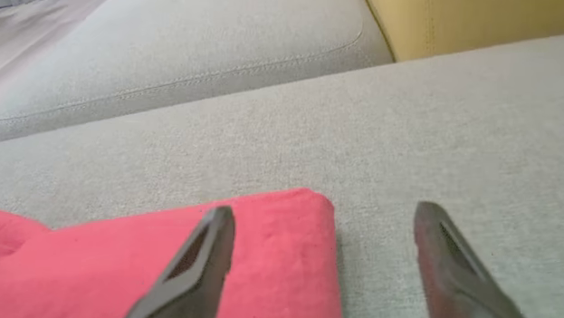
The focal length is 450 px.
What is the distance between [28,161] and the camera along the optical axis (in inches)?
14.30

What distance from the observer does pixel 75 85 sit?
1.981 feet

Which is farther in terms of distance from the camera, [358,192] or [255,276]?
[358,192]

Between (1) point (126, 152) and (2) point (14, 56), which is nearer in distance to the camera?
(1) point (126, 152)

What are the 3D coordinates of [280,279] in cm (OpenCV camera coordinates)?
(-0.1, 4.4, 16.1)

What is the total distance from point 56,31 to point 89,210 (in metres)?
2.66

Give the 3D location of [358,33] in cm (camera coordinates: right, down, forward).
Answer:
(9.9, -16.1, 57.6)

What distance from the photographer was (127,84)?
1.919 feet

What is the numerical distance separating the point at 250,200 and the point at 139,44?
49.7cm

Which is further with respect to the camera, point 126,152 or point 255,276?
point 126,152

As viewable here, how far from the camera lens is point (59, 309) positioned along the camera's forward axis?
0.519 ft

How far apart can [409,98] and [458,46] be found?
22.2 cm

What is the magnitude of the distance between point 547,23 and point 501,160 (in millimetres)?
318

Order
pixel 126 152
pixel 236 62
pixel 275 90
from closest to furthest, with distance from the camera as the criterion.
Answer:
pixel 126 152, pixel 275 90, pixel 236 62

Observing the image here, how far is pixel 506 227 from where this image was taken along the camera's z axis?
18.6 centimetres

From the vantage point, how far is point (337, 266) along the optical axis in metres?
0.17

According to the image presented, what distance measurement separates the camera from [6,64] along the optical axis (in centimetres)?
223.0

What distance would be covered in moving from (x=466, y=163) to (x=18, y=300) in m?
0.21

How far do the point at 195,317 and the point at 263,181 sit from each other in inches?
6.70

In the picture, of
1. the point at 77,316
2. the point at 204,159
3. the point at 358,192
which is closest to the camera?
the point at 77,316

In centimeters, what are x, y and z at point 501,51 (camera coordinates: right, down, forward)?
(18.1, -8.9, 35.8)

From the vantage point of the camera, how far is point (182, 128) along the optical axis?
1.144 feet

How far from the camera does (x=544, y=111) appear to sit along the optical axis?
0.25 meters
